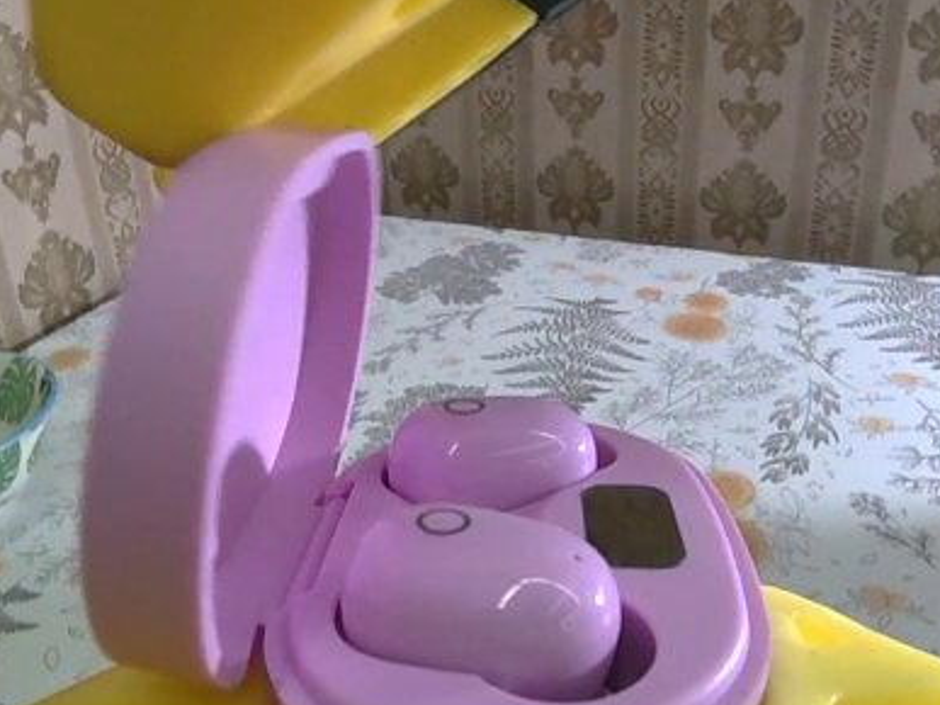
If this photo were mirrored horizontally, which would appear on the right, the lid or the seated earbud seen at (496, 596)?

the lid

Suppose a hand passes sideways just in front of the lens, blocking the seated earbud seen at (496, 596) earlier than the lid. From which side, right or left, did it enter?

right

